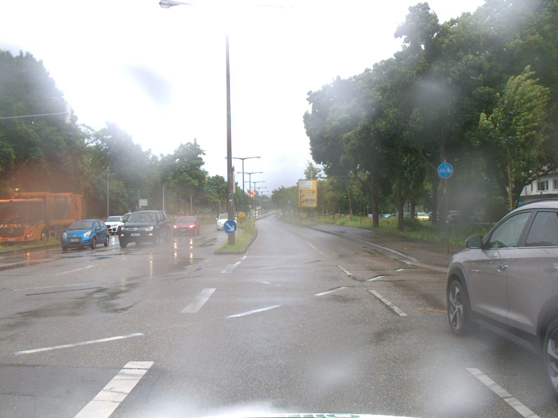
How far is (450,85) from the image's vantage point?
26982mm

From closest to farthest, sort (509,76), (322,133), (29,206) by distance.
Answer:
(509,76) < (29,206) < (322,133)

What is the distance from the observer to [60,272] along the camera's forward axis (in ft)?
51.8

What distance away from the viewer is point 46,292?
447 inches

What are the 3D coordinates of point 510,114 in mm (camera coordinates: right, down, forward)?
(9038, -3531, 21845)

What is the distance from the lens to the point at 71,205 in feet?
134

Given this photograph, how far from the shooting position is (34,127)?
2681 inches

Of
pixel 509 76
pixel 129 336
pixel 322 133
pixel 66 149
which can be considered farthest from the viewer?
pixel 66 149

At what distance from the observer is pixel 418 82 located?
28.1 meters

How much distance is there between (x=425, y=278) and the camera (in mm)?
13775

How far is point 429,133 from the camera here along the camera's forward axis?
3013 cm

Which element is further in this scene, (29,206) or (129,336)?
(29,206)

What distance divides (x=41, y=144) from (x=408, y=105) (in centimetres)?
5097

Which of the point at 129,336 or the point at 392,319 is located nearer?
the point at 129,336

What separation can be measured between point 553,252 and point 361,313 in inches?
165

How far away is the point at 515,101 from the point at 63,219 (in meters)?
30.4

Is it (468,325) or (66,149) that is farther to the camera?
(66,149)

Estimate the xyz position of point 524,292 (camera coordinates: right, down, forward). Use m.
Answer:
(2.35, 0.76, 5.37)

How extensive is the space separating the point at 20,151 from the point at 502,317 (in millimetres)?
69731

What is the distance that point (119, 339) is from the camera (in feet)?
22.3

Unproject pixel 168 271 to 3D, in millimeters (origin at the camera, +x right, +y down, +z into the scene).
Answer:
(-4538, 2430, 23179)

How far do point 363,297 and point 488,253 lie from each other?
422 centimetres

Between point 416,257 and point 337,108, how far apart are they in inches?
880
